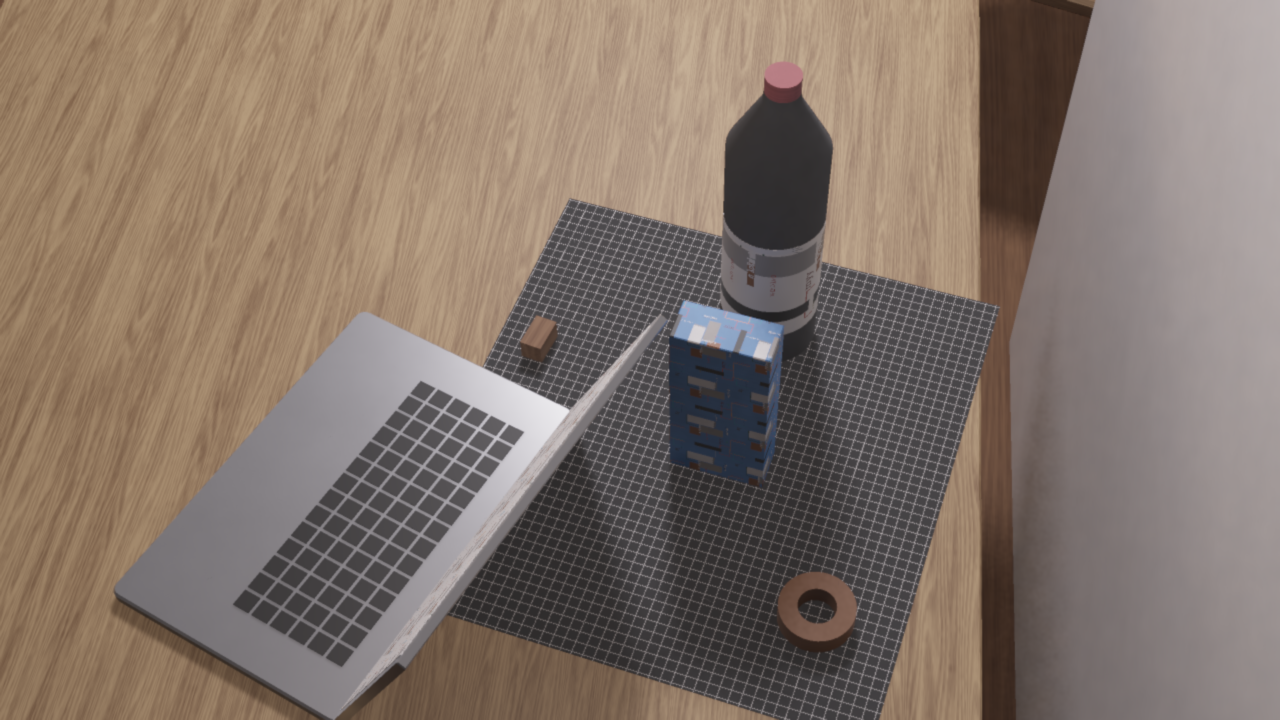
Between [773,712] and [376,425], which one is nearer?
[773,712]

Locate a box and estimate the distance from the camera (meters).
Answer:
[724, 392], 1.352 meters

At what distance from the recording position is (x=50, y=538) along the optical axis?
56.09 inches

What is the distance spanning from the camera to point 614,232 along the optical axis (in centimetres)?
162.4

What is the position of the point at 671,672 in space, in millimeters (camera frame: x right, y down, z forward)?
(25, 249, 1337)

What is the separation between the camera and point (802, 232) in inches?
54.76

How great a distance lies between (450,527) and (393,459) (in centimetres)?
8.7

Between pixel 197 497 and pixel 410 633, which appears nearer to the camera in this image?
pixel 410 633

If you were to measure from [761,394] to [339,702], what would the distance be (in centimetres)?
41.0

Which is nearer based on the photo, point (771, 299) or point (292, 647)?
point (292, 647)

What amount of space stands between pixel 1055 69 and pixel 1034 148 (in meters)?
0.203

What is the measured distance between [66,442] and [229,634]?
0.873 ft

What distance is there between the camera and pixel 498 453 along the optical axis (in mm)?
1453

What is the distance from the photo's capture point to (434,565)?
1.387m

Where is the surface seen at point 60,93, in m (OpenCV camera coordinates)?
(-0.606, -0.279, 1.758)

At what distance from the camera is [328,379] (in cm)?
150.7

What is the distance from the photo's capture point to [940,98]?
1729 mm

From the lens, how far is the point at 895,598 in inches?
54.09

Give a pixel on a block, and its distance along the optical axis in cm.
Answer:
(539, 338), 152.0 cm
